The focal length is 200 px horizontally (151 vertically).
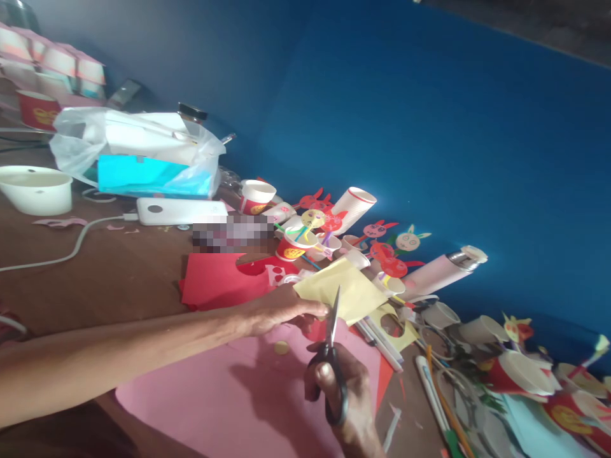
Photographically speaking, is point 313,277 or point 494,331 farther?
point 494,331

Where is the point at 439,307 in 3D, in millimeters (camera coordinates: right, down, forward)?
(311, 240, 434)

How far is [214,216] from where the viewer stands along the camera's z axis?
0.43 m

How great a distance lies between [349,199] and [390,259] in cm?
19.0

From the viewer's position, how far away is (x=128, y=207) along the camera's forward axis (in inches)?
16.43

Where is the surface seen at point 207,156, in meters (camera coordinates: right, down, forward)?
(-0.204, -0.202, 0.440)

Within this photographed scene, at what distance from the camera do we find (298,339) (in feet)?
1.03

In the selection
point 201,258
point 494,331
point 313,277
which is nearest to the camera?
point 313,277

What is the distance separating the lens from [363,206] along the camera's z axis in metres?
0.44

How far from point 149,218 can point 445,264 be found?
0.57 m

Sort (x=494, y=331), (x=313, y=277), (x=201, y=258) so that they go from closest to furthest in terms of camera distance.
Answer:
1. (x=313, y=277)
2. (x=201, y=258)
3. (x=494, y=331)

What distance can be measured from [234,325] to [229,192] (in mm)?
508

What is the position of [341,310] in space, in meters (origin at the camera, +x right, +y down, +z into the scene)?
(0.048, 0.141, 0.256)

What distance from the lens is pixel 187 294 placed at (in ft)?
1.01

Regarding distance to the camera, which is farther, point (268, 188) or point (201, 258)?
point (268, 188)

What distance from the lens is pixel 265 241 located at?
507 mm

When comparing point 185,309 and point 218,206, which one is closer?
point 185,309

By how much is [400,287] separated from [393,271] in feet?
0.21

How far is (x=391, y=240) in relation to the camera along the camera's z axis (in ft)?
1.57

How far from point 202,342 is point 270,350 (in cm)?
11.8

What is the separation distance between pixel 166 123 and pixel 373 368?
0.70 m

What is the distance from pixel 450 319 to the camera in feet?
1.37

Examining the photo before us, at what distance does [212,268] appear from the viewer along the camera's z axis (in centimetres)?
34.9
